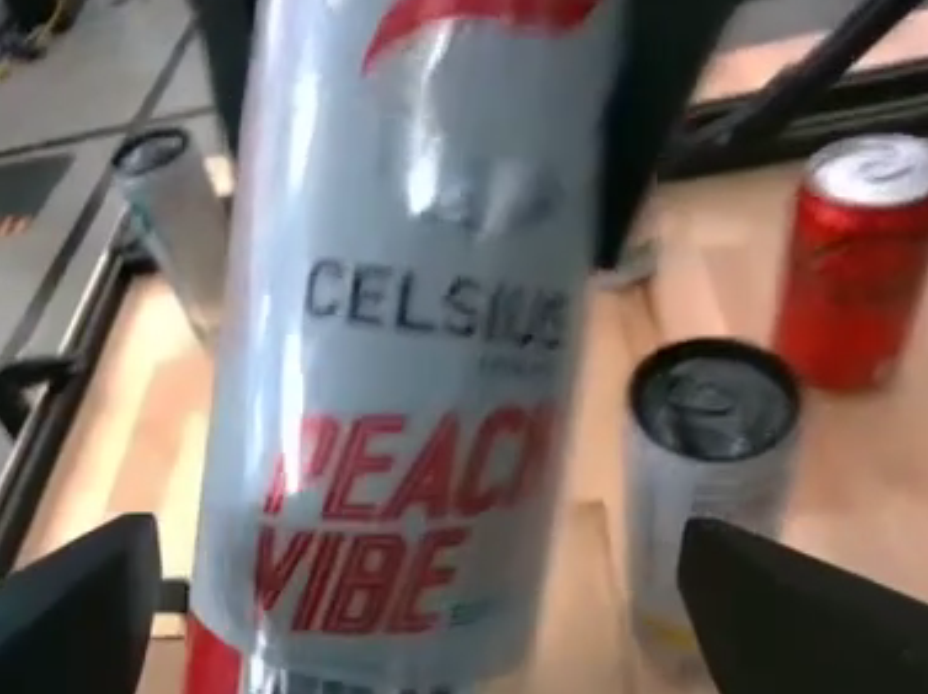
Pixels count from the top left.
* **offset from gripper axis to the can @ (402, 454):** 0.3 cm to the left; 1.6 cm up
